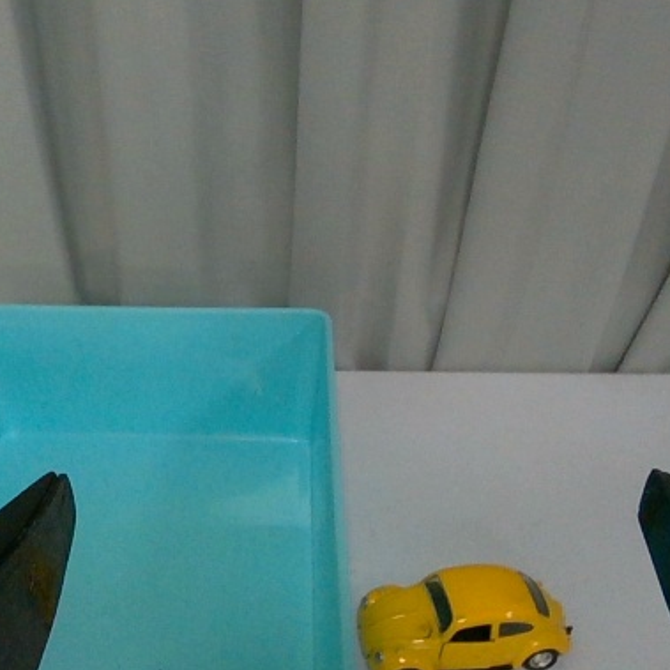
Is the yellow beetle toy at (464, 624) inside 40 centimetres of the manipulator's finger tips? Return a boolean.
True
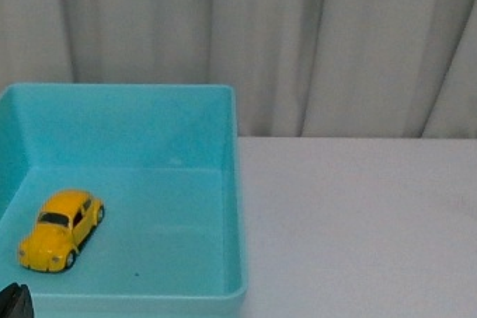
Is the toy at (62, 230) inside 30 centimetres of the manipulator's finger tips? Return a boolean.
False
